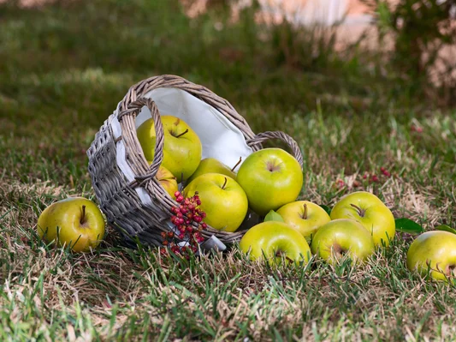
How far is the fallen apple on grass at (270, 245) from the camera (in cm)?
195.0
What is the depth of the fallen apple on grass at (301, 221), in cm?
201.9
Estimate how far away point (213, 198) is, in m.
1.985
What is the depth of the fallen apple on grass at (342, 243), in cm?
196.2
